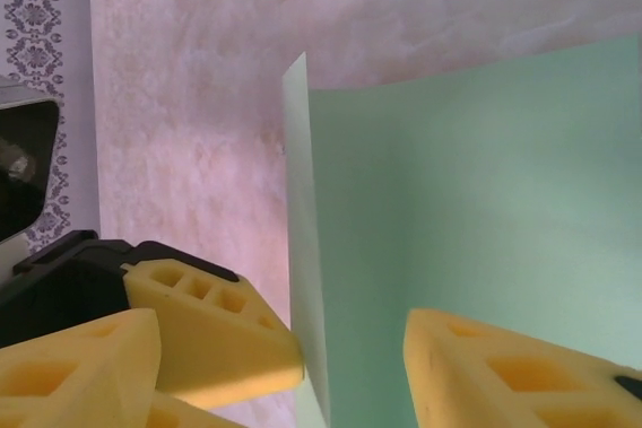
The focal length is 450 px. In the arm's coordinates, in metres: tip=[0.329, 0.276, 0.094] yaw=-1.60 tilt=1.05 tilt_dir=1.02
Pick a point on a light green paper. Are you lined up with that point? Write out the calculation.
Light green paper: at (477, 193)
Spot straight below the gripper: (501, 272)
Gap right in the picture ≈ -0.008 m
Gap up in the picture ≈ 0.025 m
Picture right, in the arm's axes = (cos(yaw), sin(yaw)) = (cos(-1.60), sin(-1.60)) = (-0.029, -1.000)
Picture up, in the arm's axes = (-sin(yaw), cos(yaw)) = (1.000, -0.029)
Move = gap right × picture right + gap up × picture up = -0.008 × (-0.029, -1.000) + 0.025 × (1.000, -0.029) = (0.025, 0.007) m
Target = tip + move = (0.329, 0.276) + (0.025, 0.007) = (0.354, 0.283) m
Length of the move = √(0.025² + 0.007²) = 0.026 m
Lined up (within 0.02 m)? 0.026 ≥ 0.02, so no
